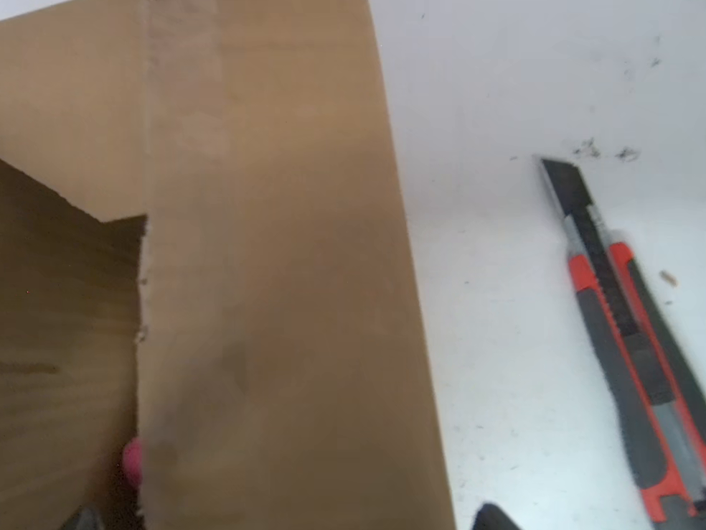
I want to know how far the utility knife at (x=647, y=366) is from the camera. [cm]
25.8
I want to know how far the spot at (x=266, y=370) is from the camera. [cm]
11.2
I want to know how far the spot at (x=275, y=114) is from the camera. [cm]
12.4
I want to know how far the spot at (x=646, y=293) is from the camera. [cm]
26.7
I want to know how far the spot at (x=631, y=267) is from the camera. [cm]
27.0
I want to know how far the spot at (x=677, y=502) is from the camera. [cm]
24.6
